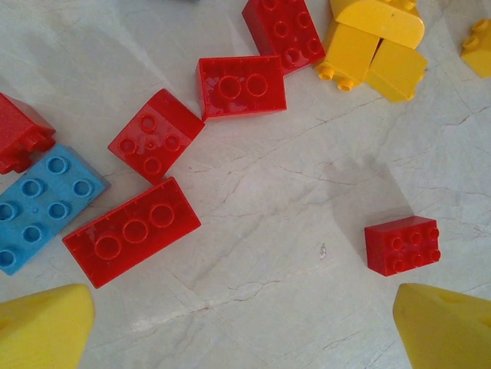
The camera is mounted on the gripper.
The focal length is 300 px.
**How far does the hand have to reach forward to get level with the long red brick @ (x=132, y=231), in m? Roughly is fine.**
The long red brick @ (x=132, y=231): 0.07 m.

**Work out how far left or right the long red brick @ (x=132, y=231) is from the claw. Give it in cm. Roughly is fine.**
Just about 6 cm to the left.

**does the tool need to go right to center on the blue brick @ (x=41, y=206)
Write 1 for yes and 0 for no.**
0

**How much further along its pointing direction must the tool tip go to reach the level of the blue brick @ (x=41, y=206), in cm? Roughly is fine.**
Estimated 6 cm.

